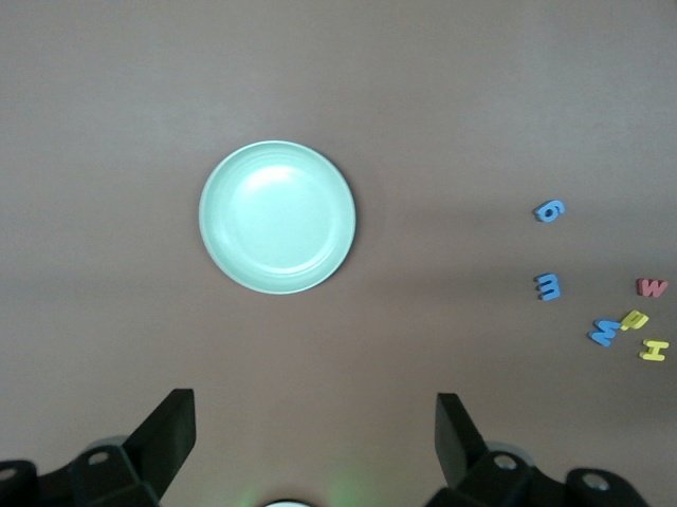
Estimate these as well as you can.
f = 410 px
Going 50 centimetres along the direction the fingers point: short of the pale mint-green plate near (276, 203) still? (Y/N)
N
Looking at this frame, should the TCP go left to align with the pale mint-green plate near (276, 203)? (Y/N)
Y
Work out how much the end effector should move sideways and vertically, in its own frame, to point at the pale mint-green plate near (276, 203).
7.7 centimetres to the left, 10.1 centimetres up
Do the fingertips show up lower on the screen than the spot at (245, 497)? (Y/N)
N
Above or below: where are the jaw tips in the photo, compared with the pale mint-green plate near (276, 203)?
below
